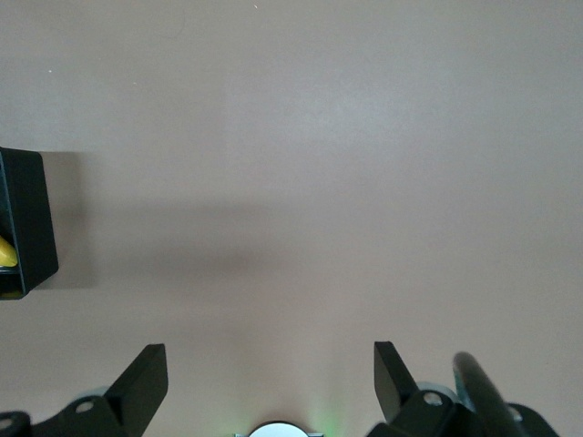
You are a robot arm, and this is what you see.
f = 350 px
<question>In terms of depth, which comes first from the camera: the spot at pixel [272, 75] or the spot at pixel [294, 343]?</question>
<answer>I'd say the spot at pixel [272, 75].</answer>
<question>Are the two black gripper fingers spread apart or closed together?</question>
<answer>Spread apart</answer>
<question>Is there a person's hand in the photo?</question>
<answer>No</answer>
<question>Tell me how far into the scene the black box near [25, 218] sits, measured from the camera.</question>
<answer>It's roughly 55.7 centimetres from the lens.</answer>
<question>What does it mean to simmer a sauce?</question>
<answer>Cook it gently just below boiling</answer>
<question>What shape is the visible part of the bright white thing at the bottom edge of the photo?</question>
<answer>A half-circle or dome</answer>
